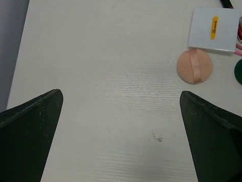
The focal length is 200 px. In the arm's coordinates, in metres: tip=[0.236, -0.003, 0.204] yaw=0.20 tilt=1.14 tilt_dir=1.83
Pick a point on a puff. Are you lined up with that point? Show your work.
Puff: pixel (194, 66)
Spot straight below the gripper: (140, 111)
Offset right in the image: about 0.092 m
Offset up in the image: about 0.071 m
Image right, in the arm's axes = (cos(yaw), sin(yaw)) = (cos(0.20), sin(0.20)) = (0.980, 0.199)
Image up, in the arm's axes = (-sin(yaw), cos(yaw)) = (-0.199, 0.980)
Move = offset right * image right + offset up * image up = 0.092 * (0.980, 0.199) + 0.071 * (-0.199, 0.980) = (0.076, 0.088) m
Goal = tip + move = (0.236, -0.003) + (0.076, 0.088) = (0.312, 0.085) m
Distance to move = sqrt(0.076^2 + 0.088^2) = 0.116 m
Lined up (within 0.02 m)? 0.116 >= 0.02, so no
